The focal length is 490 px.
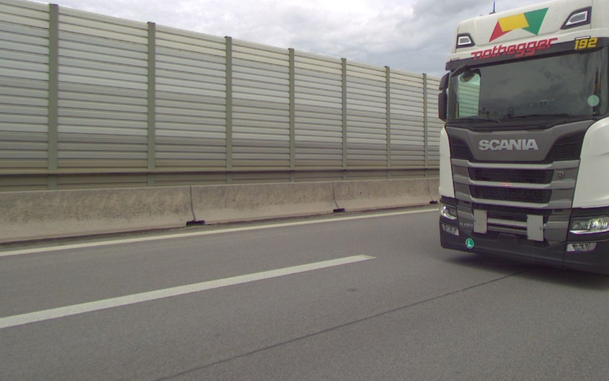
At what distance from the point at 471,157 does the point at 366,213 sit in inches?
231

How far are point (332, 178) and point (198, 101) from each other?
4.70m

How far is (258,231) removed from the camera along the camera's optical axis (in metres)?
9.79

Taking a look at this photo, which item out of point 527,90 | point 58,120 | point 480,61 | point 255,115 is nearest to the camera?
point 480,61

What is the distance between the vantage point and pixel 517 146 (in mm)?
6367

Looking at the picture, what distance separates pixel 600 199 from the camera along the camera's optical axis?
5651mm

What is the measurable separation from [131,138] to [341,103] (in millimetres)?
6423

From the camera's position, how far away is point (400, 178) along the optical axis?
14485 millimetres

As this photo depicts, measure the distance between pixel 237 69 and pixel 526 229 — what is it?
8.40 metres

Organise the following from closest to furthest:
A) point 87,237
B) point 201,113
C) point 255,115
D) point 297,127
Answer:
point 87,237 < point 201,113 < point 255,115 < point 297,127

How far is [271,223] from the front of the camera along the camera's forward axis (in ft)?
35.7

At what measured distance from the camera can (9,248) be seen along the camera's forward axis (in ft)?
26.3

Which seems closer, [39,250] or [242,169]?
[39,250]

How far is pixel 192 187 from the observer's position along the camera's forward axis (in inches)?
409

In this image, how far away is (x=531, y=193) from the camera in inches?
251

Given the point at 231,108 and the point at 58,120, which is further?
the point at 231,108

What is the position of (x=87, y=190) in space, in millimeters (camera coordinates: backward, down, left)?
(-9108, -18, 3947)

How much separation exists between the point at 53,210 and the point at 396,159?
35.2 feet

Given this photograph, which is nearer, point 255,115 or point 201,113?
point 201,113

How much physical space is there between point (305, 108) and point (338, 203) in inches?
116

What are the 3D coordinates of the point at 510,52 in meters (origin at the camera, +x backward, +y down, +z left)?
(-6.53, -1.81, -2.82)

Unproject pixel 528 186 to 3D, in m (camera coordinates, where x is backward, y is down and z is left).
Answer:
(-6.40, -0.05, -2.95)

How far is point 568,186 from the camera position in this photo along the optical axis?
590 cm
